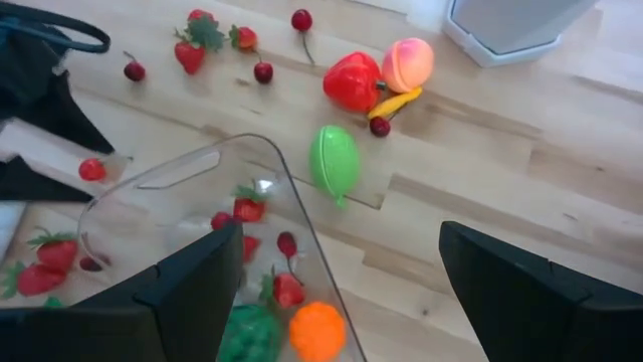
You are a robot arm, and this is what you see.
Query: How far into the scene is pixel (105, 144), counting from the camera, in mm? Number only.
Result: 311
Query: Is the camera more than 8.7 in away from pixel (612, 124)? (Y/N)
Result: Y
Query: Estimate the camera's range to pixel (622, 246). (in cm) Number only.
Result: 32.0
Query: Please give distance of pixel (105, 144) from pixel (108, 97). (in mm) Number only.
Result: 118
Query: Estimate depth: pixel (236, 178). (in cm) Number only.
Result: 36.1
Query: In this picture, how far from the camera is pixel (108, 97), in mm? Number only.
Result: 393
